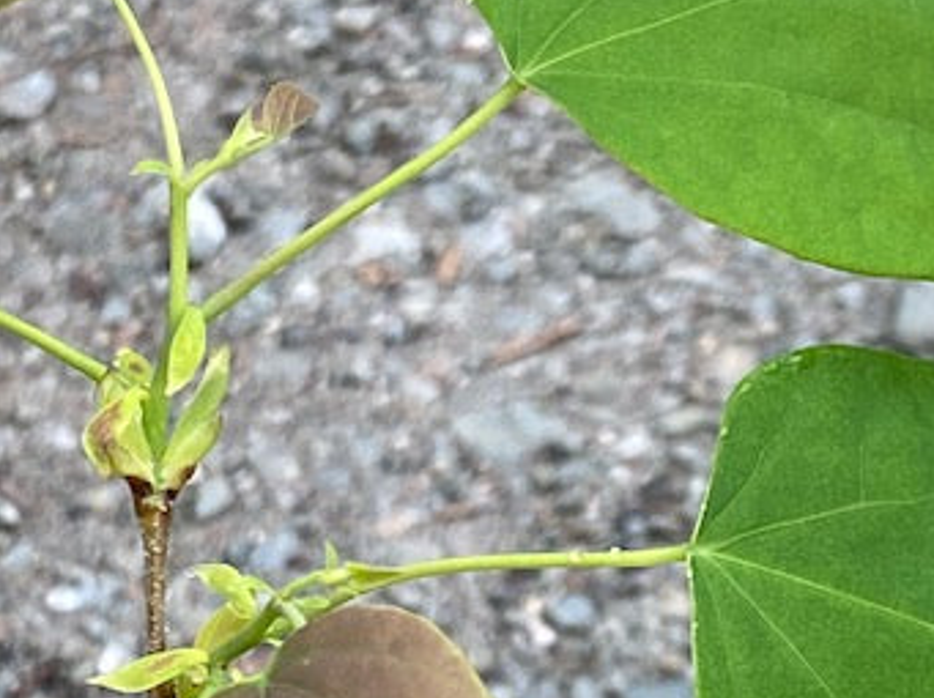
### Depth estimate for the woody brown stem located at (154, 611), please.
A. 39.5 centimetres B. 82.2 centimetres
A.

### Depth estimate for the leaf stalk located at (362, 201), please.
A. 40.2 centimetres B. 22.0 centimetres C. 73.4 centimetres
A.

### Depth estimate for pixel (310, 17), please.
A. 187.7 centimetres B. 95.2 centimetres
B.

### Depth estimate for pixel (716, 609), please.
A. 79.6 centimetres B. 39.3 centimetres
B.

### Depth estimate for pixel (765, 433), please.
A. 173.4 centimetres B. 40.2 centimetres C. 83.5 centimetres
B.

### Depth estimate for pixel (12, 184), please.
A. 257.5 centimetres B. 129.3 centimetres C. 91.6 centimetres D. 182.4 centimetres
C.

